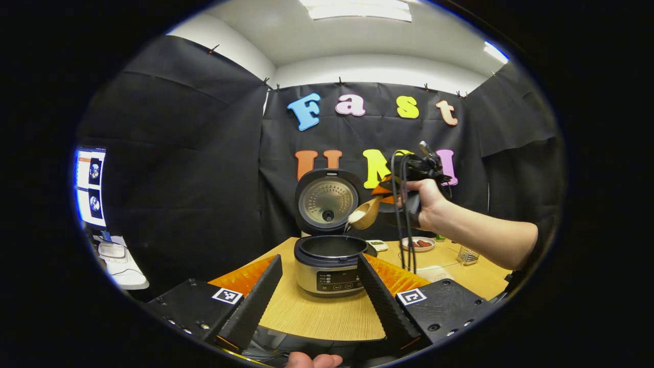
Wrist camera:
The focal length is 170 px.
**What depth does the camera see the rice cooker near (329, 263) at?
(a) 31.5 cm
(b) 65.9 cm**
(a)

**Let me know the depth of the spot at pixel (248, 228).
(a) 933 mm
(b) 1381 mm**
(a)

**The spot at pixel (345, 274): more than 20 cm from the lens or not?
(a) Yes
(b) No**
(a)

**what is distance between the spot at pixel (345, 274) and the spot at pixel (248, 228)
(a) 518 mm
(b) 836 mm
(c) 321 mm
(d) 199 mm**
(b)

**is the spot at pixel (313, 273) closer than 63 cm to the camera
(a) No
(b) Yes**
(b)

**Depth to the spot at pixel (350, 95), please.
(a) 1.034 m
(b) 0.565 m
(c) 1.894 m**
(a)

